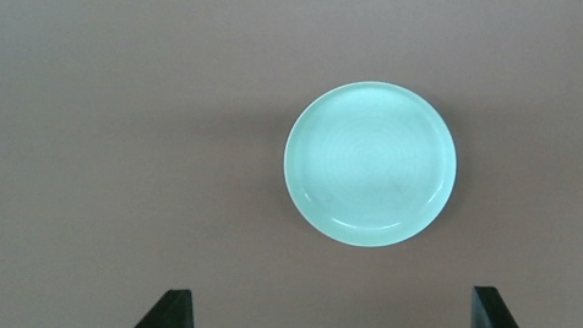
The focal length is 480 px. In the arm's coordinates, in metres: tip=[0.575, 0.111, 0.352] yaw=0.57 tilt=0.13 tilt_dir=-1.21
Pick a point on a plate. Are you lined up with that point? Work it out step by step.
Plate: pixel (371, 156)
Spot straight below the gripper: (361, 106)
Error right in the picture: about 0.009 m
Error up in the picture: about -0.056 m
Picture right, in the arm's axes = (cos(yaw), sin(yaw)) = (cos(0.57), sin(0.57)) = (0.842, 0.540)
Picture up, in the arm's axes = (-sin(yaw), cos(yaw)) = (-0.540, 0.842)
Move = error right * picture right + error up * picture up = 0.009 * (0.842, 0.540) + (-0.056) * (-0.540, 0.842) = (0.038, -0.042) m
Target = tip + move = (0.575, 0.111) + (0.038, -0.042) = (0.613, 0.069) m
Length of the move = sqrt(0.038^2 + (-0.042)^2) = 0.057 m
Lined up (within 0.02 m)? 0.057 >= 0.02, so no
